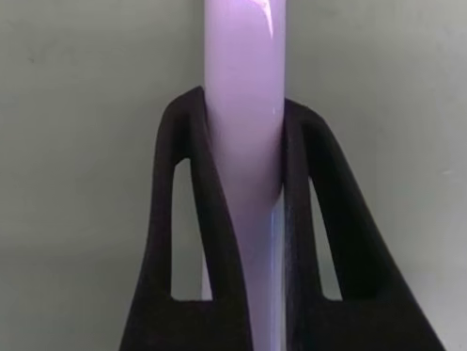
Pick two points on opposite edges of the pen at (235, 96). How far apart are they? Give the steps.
Physical span ≈ 1.9 cm
Edges: (205, 96), (284, 97)
Apparent span = √((284 − 205)² + (97 − 96)²) = 79 px
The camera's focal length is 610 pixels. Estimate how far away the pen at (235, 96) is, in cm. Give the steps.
Depth = focal length × physical span ÷ apparent span = 610 × 1.9 ÷ 79 = 14.7 cm
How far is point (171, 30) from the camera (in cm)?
13.0
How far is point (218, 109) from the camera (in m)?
0.144
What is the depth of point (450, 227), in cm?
13.2
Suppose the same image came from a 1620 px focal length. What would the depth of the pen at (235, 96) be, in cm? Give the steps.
Depth = focal length × physical span ÷ apparent span = 1620 × 1.9 ÷ 79 = 39.0 cm
